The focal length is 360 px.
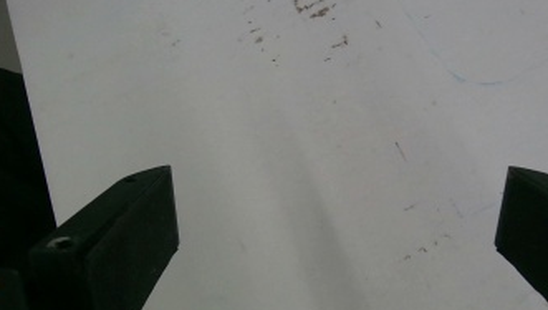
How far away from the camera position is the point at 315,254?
0.229 meters

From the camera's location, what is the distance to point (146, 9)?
312 mm

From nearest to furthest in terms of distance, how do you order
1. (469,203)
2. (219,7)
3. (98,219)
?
(98,219) < (469,203) < (219,7)

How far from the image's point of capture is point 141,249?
79 mm

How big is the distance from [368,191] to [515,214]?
0.507ft

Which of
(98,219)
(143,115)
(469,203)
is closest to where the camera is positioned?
(98,219)

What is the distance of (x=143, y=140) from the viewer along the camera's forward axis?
0.892 feet

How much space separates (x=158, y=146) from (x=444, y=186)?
0.203 m

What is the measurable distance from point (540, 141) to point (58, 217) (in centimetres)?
33.7

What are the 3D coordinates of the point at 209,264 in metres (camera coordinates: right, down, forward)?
(-0.041, 0.071, 0.236)

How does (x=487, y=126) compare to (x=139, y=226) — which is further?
(x=487, y=126)

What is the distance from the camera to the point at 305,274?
22.6 centimetres

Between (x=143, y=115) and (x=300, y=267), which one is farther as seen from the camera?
(x=143, y=115)

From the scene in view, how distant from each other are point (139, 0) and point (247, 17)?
3.78 inches

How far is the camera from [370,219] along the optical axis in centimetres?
23.1

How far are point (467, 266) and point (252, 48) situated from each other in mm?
218

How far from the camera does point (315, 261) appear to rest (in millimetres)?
228

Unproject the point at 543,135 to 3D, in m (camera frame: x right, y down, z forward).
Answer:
(0.187, -0.014, 0.235)

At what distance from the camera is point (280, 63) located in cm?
27.9

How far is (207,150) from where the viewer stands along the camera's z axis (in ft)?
0.862

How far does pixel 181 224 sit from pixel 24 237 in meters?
0.227

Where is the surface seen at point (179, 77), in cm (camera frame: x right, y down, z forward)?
(-7.2, -6.0, 28.6)

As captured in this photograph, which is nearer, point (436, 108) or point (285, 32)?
point (436, 108)
